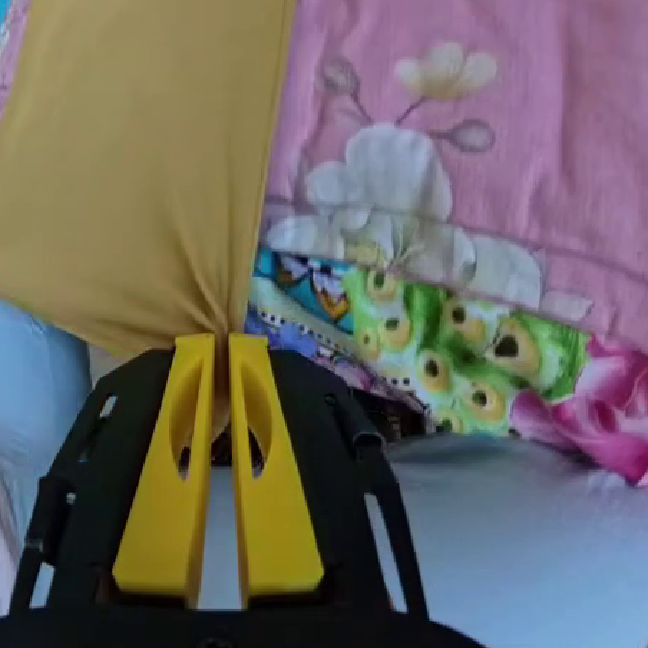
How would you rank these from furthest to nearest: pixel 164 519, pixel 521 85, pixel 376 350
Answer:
1. pixel 376 350
2. pixel 521 85
3. pixel 164 519

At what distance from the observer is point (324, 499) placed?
2.85 inches

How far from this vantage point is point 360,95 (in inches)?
7.87

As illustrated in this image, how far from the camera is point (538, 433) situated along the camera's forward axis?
23.4 cm

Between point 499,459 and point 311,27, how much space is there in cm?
28.9

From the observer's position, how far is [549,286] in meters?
0.18

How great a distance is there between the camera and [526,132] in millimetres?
163

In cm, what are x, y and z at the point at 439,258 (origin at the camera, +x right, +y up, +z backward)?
(5.8, 3.2, -20.1)

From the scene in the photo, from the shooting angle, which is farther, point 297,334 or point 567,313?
point 297,334

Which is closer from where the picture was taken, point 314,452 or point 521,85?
point 314,452

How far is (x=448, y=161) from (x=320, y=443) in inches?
6.05

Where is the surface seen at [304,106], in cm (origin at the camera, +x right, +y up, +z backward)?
(-0.6, 12.6, -21.9)

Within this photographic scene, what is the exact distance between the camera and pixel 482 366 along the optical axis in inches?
8.38

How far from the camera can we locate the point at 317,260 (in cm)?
24.0

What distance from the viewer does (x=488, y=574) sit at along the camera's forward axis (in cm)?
18.9

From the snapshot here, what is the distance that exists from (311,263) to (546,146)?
0.468 feet

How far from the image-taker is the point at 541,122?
160 mm

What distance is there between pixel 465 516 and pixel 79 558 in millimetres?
223

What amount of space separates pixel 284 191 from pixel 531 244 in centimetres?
13.7

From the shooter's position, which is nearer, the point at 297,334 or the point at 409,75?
the point at 409,75

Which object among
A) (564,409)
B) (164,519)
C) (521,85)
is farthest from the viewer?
(564,409)

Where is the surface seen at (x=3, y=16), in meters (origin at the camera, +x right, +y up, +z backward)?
(-0.704, 0.772, -0.591)

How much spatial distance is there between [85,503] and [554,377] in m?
0.20
